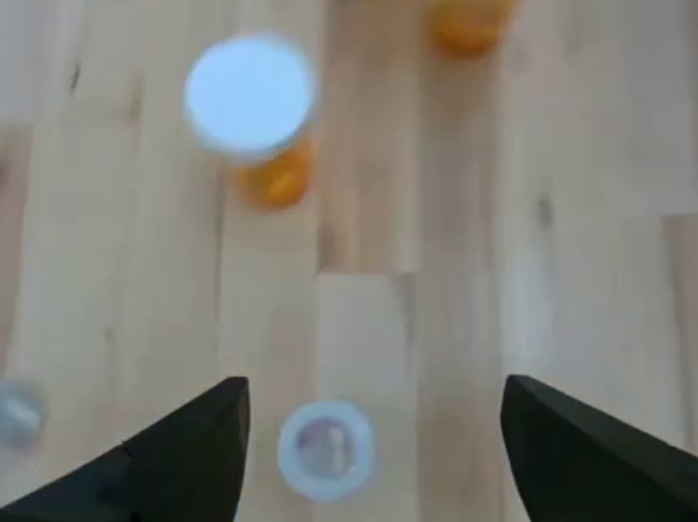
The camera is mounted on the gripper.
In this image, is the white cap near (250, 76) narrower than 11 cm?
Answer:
Yes
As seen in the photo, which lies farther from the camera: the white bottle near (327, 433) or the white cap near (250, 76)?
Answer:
The white bottle is more distant.
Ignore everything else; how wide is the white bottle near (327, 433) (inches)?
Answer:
About 1.5 in across.
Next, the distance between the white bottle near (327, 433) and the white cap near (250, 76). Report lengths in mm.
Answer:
About 144 mm, straight-line.
